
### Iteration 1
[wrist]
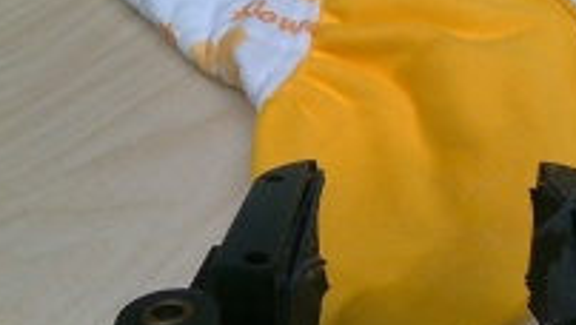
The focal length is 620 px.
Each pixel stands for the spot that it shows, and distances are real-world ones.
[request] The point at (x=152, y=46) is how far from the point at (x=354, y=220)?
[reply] 87 millimetres
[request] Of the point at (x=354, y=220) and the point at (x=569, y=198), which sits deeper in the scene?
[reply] The point at (x=354, y=220)
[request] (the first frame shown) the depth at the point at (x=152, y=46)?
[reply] 188 millimetres
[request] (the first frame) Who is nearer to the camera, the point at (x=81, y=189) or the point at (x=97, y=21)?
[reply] The point at (x=81, y=189)

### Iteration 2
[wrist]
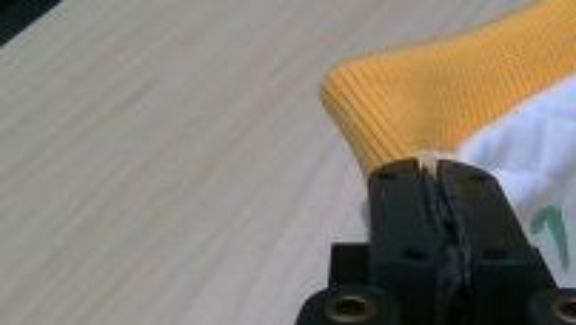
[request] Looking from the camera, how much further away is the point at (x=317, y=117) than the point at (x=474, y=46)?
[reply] 177 millimetres
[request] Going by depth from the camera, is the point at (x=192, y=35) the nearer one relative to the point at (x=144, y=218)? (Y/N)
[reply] N
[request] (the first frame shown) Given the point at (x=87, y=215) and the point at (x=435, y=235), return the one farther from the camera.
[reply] The point at (x=87, y=215)
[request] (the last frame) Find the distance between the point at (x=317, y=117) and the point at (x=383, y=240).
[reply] 215 millimetres
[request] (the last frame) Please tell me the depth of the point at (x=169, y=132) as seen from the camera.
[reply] 318 millimetres
